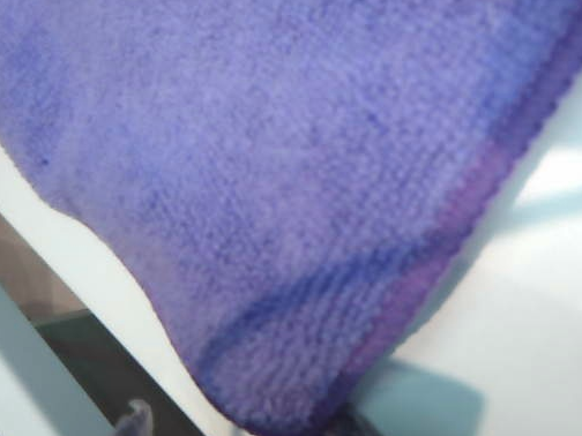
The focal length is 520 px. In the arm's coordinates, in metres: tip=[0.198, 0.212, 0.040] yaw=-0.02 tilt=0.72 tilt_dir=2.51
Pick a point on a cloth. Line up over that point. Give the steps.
Cloth: pixel (284, 117)
Where the gripper would land: (296, 380)
Offset right in the picture ≈ -0.002 m
Offset up in the picture ≈ 0.053 m
Picture right, in the arm's axes = (cos(yaw), sin(yaw)) = (cos(-0.02), sin(-0.02)) = (1.000, -0.020)
Picture up, in the arm's axes = (-sin(yaw), cos(yaw)) = (0.020, 1.000)
Move = offset right * picture right + offset up * picture up = -0.002 * (1.000, -0.020) + 0.053 * (0.020, 1.000) = (-0.001, 0.053) m
New position = tip + move = (0.198, 0.212) + (-0.001, 0.053) = (0.197, 0.265) m
Distance to move = sqrt((-0.001)^2 + 0.053^2) = 0.053 m
Already lined up (within 0.02 m)? 0.053 >= 0.02, so no
